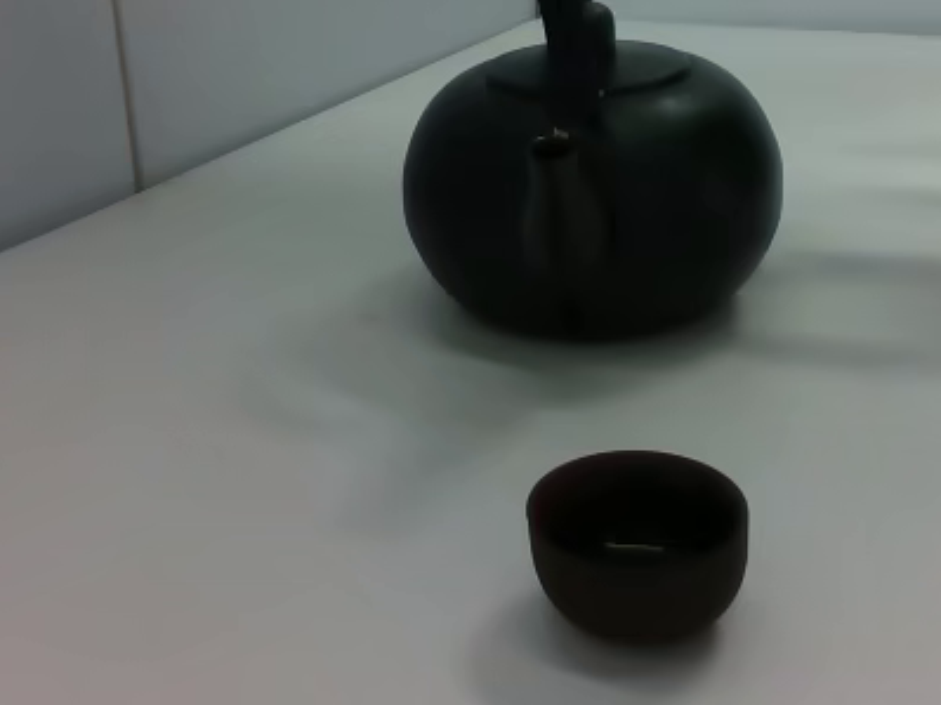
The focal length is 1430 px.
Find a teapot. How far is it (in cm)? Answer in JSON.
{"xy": [595, 189], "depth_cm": 45.2}
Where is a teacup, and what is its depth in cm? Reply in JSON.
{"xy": [637, 538], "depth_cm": 35.6}
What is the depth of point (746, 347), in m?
0.483
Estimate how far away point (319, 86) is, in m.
0.815
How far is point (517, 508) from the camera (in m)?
0.395
